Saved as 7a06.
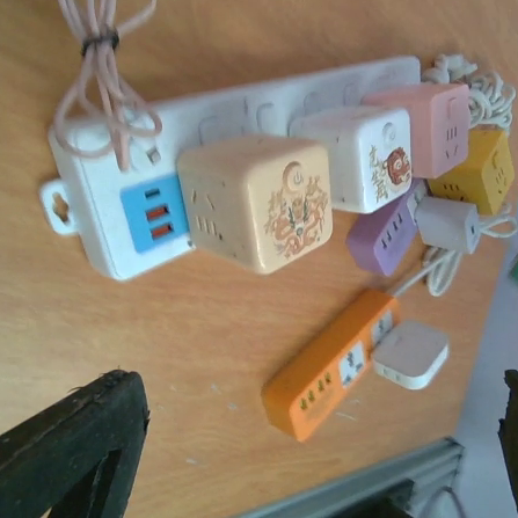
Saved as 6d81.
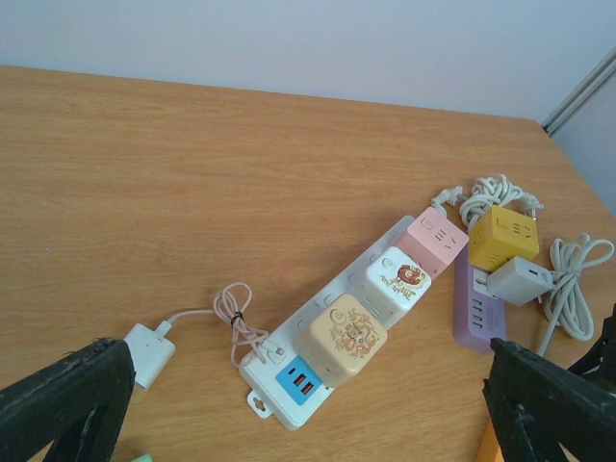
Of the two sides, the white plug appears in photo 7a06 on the right.
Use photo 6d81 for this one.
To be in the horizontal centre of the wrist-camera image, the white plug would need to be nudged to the left.
